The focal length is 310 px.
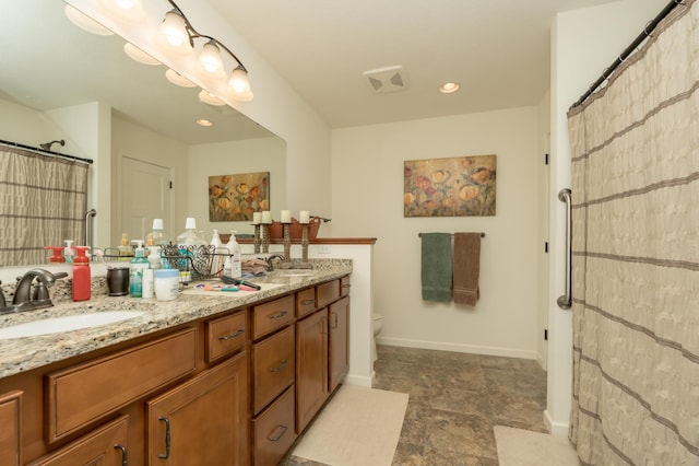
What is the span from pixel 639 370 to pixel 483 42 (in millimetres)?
1937

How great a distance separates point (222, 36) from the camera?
179 cm

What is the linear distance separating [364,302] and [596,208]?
1.48 m

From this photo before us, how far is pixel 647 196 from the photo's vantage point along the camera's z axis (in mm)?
1076

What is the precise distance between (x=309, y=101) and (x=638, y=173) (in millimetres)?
2392

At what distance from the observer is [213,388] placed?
990 mm

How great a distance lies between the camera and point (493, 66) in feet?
7.42

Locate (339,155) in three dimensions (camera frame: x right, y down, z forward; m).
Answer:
(-0.12, -0.86, 3.47)

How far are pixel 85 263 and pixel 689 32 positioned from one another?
204 cm

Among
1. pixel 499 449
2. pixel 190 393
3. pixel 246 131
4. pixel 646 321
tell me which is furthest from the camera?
pixel 246 131

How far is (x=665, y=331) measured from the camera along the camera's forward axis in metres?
0.98

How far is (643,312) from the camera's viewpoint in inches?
43.2

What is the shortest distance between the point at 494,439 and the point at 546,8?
2.37 metres

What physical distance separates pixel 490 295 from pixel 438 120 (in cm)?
180

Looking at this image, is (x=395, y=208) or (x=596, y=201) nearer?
(x=596, y=201)

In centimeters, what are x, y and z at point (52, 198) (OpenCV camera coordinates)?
(-104, -12, 109)

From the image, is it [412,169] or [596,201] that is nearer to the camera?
[596,201]

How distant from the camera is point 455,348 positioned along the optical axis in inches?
120

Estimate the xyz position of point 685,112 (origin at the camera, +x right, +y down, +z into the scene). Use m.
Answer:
(0.99, -0.36, 0.92)

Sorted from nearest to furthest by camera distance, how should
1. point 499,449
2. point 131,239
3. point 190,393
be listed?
point 190,393
point 131,239
point 499,449

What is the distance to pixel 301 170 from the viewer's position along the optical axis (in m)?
2.76

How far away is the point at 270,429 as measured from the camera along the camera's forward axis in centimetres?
128
